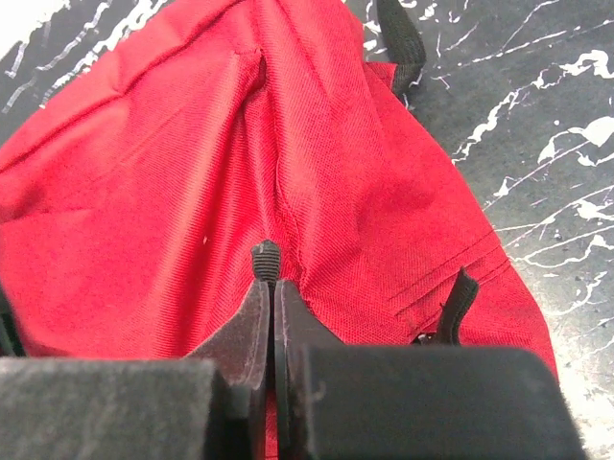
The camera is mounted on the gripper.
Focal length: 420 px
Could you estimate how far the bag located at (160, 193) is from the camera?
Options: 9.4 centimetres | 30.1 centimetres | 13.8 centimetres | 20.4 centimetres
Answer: 20.4 centimetres
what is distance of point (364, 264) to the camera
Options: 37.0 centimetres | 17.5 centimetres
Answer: 17.5 centimetres
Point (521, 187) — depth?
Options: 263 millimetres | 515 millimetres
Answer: 263 millimetres
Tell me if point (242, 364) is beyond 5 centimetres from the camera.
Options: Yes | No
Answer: Yes
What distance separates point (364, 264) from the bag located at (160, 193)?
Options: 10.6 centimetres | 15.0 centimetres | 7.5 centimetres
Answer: 10.6 centimetres
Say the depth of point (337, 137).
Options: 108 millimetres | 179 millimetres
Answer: 179 millimetres
